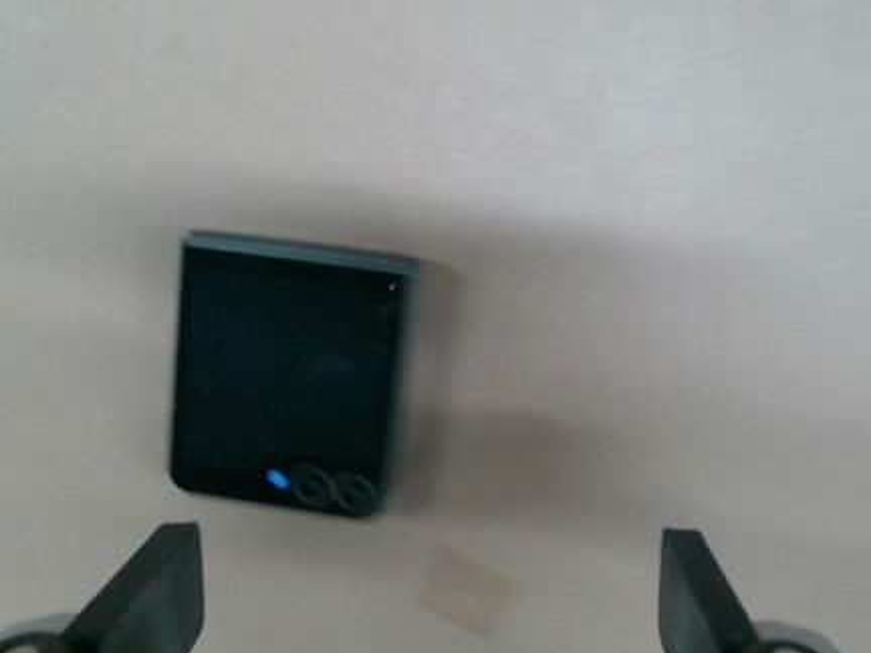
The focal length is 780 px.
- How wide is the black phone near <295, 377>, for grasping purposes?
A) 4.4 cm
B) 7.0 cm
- B) 7.0 cm
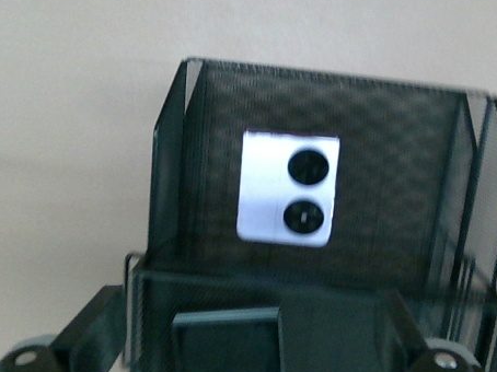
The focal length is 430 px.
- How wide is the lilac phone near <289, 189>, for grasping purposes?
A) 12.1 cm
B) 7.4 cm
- B) 7.4 cm
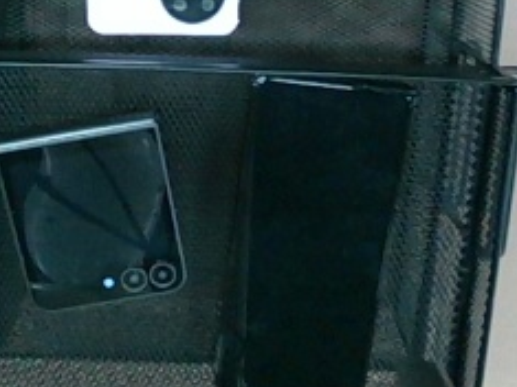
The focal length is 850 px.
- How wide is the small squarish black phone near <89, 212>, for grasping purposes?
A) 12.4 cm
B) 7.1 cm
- B) 7.1 cm
